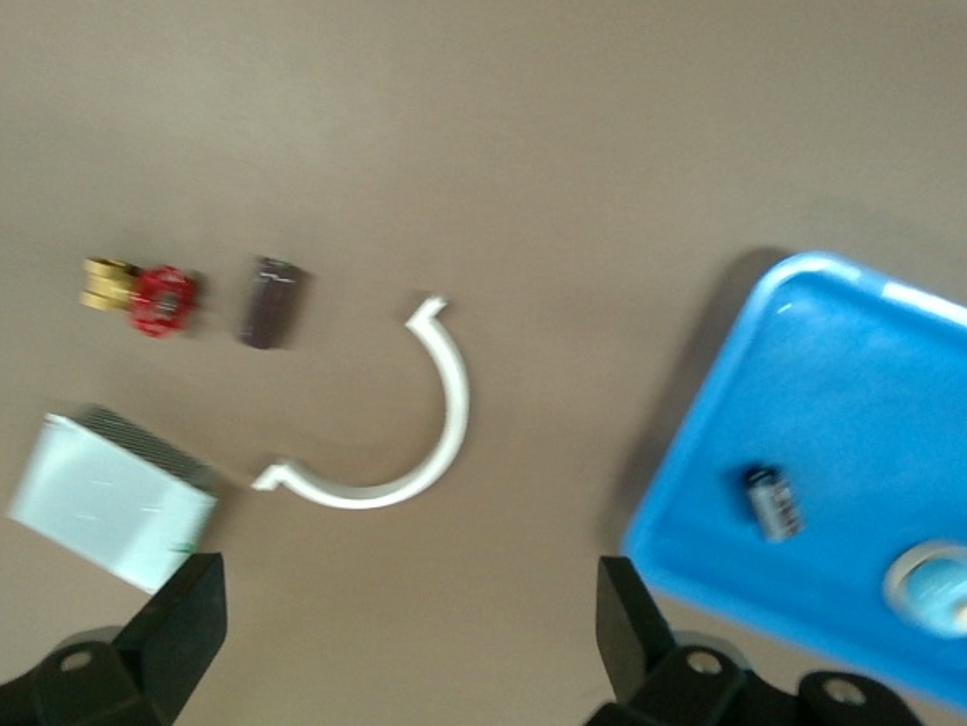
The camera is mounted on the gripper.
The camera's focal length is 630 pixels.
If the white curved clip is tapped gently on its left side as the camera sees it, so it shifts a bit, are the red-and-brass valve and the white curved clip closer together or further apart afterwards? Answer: Further apart
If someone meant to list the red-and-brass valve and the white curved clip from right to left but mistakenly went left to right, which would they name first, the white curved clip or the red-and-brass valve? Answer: The red-and-brass valve
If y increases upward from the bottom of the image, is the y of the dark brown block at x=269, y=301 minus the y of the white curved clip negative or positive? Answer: Positive
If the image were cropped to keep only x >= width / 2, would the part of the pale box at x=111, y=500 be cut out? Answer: Yes
